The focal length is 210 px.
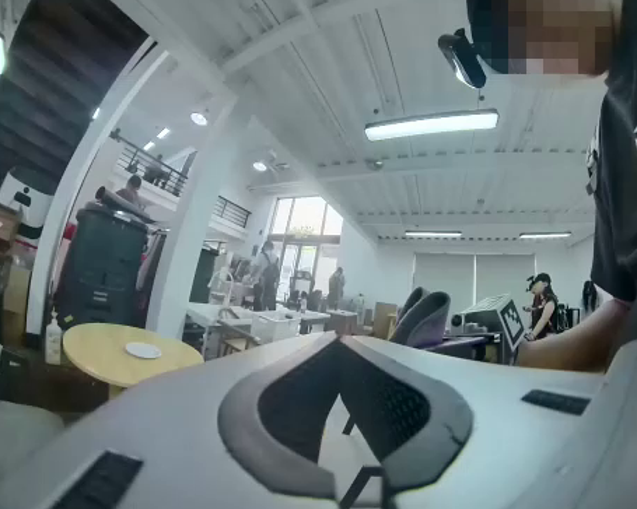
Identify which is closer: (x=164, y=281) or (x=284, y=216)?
(x=164, y=281)

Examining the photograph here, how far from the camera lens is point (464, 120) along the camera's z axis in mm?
1146

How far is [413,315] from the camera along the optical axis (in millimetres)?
222

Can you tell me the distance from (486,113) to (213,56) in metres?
2.171

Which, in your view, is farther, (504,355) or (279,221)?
(279,221)

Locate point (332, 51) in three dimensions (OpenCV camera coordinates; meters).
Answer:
(0.073, -1.546, 1.171)

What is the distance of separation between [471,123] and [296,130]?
180.9cm

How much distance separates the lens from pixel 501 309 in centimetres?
21.5

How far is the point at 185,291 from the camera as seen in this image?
1416 millimetres

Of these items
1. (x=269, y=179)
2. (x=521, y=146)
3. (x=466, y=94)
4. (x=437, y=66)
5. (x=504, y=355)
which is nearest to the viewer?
(x=504, y=355)

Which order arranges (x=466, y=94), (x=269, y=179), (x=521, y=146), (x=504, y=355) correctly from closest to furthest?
(x=504, y=355) < (x=466, y=94) < (x=521, y=146) < (x=269, y=179)

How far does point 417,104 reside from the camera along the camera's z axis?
4.822ft

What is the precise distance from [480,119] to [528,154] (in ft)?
3.881

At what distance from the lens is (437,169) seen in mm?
2025

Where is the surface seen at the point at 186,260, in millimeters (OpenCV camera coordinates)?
(-942, 64, 1414)

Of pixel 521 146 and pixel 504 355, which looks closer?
pixel 504 355

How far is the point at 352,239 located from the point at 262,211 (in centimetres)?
207.3

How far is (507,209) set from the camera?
2.668 meters

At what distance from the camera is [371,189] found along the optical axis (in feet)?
10.270

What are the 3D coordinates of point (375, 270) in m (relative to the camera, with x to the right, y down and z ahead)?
(1.304, 0.386, 4.732)

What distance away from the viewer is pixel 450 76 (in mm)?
1107

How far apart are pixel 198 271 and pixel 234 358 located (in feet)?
6.620

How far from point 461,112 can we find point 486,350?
1688 millimetres
